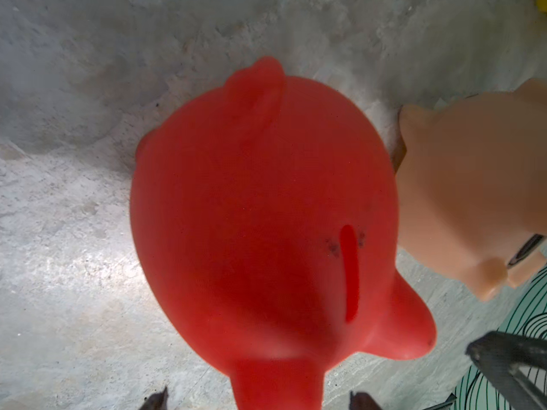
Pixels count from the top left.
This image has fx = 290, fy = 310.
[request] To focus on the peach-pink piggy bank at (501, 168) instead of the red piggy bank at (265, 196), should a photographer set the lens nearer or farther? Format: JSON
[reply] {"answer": "farther"}
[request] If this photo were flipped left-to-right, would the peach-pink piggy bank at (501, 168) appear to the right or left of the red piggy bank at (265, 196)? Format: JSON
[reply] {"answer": "left"}
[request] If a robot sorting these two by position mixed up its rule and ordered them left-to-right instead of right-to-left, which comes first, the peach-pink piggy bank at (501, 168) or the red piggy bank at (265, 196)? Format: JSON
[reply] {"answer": "the red piggy bank"}
